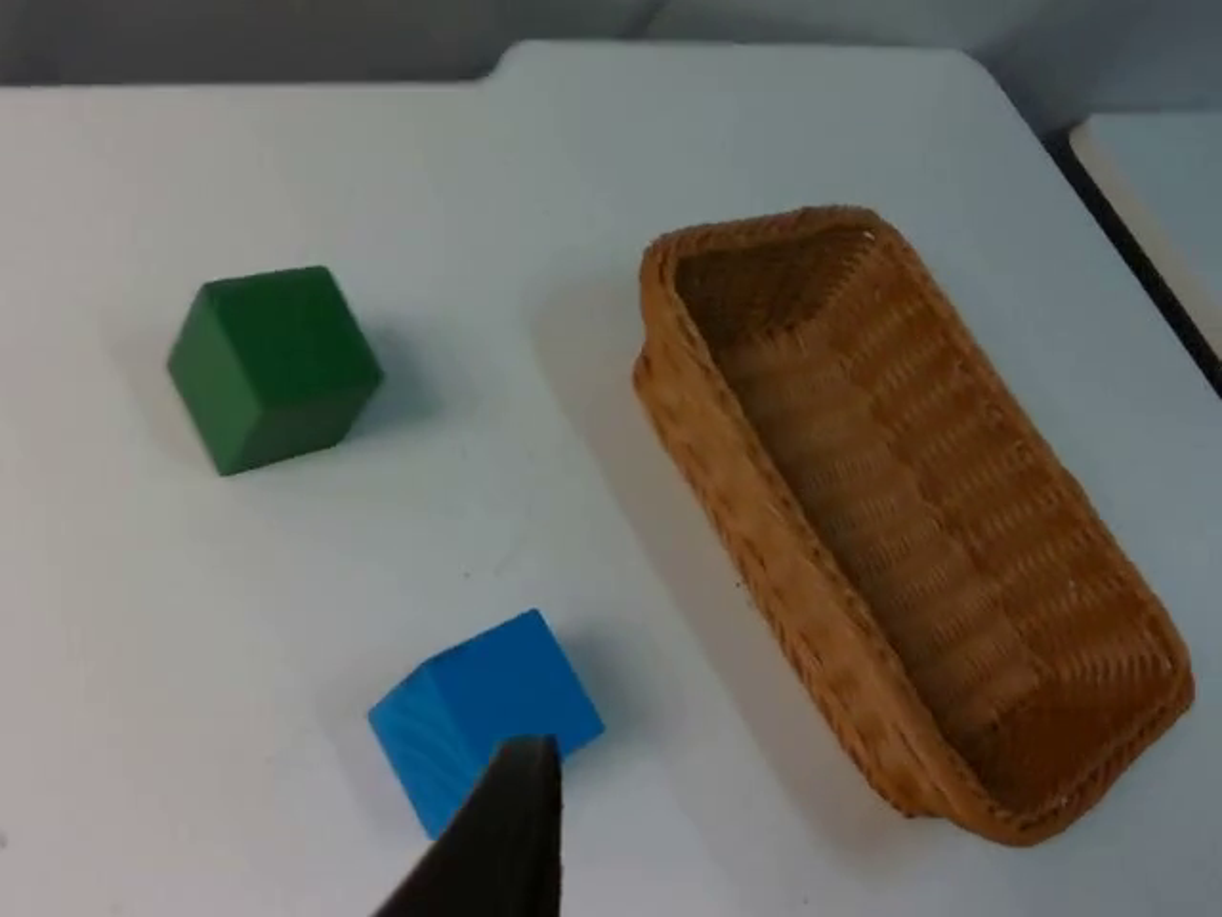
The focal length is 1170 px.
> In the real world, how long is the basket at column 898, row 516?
It's about 29.8 cm long.
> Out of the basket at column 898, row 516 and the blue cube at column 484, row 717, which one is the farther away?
That's the basket.
